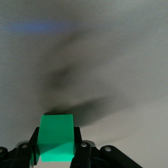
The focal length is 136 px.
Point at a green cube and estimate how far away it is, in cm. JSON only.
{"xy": [57, 137], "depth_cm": 12.7}
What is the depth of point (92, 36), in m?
0.109
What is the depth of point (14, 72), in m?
0.123
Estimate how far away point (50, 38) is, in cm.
10.9
